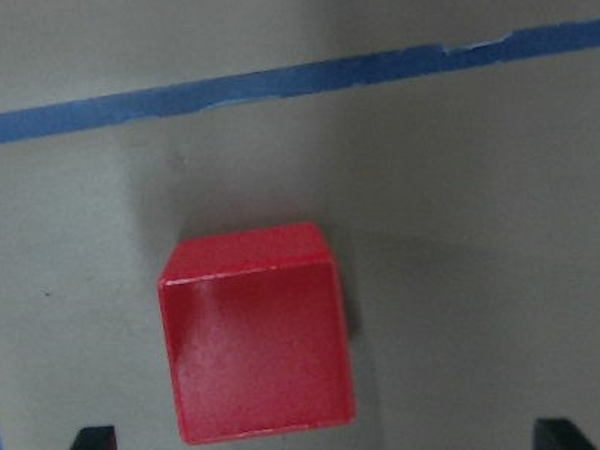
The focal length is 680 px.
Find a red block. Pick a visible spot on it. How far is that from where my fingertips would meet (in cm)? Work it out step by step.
Where the fingertips would meet: at (319, 437), depth ≈ 16.0 cm
Red block: at (252, 300), depth ≈ 18.2 cm
Forward = object depth - fingertip depth = 18.2 - 16.0 = 2.2 cm
Right of the fingertips ≈ -1.7 cm
Down from the fingertips ≈ -2.9 cm
Straight-line distance = √(forward² + right² + down²) = √(2.2² + (-1.7)² + (-2.9)²) = 4.0 cm
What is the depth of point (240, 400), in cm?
18.6
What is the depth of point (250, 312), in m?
0.18
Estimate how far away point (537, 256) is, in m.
0.23
